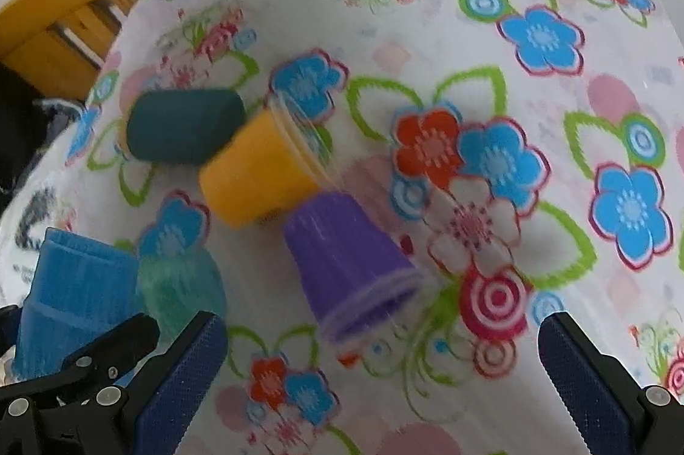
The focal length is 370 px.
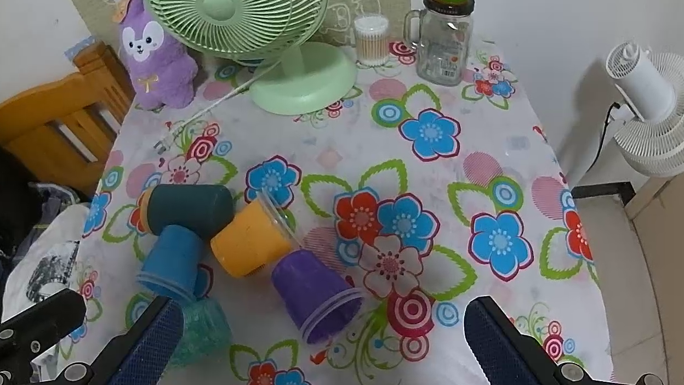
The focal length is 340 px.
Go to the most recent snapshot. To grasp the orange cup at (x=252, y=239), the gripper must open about 5.8 centimeters.
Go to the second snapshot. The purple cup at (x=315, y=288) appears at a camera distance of 28.8 centimeters.
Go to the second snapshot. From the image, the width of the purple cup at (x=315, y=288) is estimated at 5.9 centimeters.
